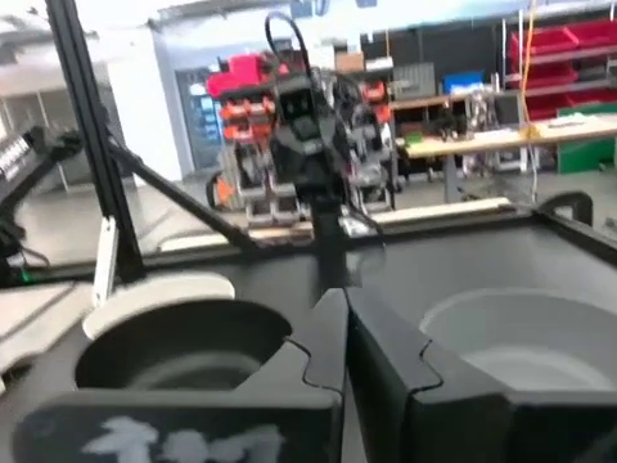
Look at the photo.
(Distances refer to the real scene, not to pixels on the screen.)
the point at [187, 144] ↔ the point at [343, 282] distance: 14 feet
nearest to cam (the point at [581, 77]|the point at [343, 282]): the point at [343, 282]
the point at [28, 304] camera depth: 9 feet
